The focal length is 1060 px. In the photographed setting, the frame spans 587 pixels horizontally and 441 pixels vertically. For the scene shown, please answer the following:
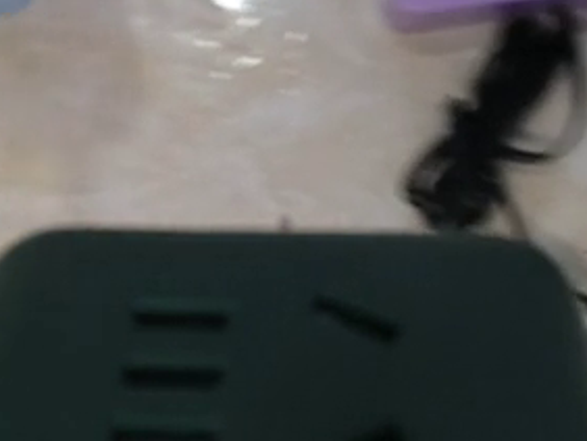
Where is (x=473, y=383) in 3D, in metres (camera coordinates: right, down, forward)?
(0.014, 0.012, 0.080)

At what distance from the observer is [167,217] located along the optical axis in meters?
0.303

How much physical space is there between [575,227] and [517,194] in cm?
1.9

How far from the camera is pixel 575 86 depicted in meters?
0.299

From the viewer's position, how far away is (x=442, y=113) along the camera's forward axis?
30.0cm

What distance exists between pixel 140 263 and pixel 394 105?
21.5cm

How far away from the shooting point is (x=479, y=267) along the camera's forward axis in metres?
0.093

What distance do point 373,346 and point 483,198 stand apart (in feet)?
0.634

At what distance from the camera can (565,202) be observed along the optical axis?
0.983 feet

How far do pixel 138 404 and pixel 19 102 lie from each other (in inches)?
9.45

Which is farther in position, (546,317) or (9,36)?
(9,36)

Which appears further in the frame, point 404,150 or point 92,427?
point 404,150

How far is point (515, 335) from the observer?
8.5cm

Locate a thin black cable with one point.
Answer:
(494, 134)

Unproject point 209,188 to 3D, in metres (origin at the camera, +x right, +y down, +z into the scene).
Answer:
(-0.024, -0.009, 0.303)

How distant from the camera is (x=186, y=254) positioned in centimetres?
9.5

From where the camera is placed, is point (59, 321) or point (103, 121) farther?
point (103, 121)

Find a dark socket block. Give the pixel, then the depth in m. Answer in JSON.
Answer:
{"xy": [265, 425], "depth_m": 0.078}

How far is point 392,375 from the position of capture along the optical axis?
0.082 meters
